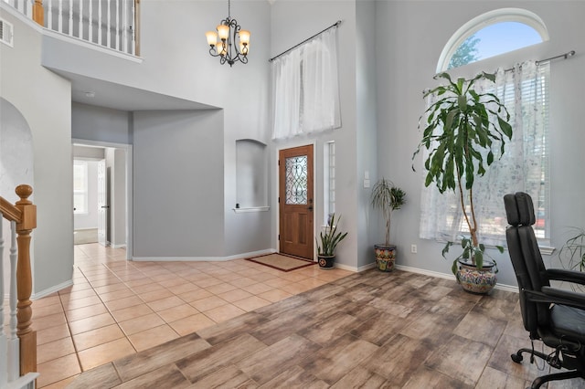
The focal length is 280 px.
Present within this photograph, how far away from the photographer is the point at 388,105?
4430 millimetres

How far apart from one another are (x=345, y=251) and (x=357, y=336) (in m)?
2.10

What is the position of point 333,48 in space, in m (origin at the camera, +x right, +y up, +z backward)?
(0.66, 2.38, -4.50)

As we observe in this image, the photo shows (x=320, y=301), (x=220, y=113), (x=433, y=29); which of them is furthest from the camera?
(x=220, y=113)

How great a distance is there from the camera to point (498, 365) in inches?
76.5

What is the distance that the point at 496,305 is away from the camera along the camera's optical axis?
2973mm

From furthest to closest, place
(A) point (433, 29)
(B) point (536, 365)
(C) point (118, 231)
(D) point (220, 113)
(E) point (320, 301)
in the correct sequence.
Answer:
(C) point (118, 231) → (D) point (220, 113) → (A) point (433, 29) → (E) point (320, 301) → (B) point (536, 365)

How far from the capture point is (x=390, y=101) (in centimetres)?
441

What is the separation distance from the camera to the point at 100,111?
15.6ft

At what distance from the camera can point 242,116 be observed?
5230mm

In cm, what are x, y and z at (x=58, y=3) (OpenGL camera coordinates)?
(-304, 250, -359)

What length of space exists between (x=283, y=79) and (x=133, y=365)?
4.89m

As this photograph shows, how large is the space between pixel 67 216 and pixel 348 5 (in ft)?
16.7

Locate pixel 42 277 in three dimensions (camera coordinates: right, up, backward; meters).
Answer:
(-2.98, -0.99, -3.28)

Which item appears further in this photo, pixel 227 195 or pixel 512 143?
pixel 227 195

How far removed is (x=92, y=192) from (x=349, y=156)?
30.4 feet

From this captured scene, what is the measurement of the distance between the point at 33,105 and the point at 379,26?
4.94 meters

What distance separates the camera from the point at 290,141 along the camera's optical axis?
207 inches

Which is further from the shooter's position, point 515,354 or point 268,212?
point 268,212

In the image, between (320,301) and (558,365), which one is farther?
(320,301)

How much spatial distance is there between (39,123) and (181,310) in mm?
2736

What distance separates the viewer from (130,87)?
154 inches

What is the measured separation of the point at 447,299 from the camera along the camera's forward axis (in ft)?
10.3
